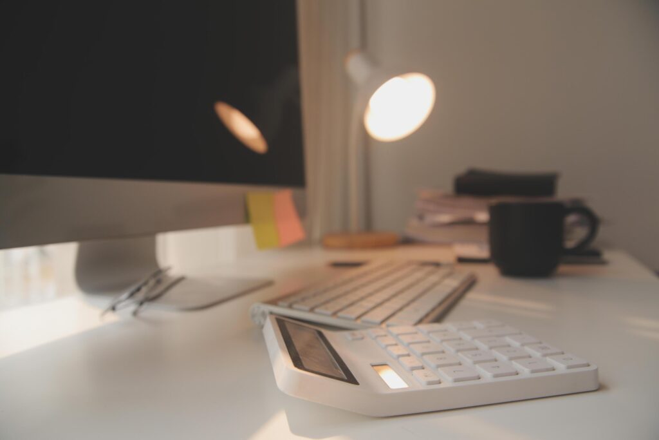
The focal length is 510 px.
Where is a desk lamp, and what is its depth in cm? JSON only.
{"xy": [382, 123], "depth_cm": 86.0}
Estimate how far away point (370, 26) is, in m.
1.178
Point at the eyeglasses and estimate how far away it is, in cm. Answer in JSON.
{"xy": [144, 292], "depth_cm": 46.5}
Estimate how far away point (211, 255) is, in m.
0.833
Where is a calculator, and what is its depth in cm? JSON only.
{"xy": [418, 364], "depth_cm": 28.5}
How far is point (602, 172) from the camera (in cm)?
98.9
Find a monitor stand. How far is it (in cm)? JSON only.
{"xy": [141, 264], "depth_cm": 54.4}
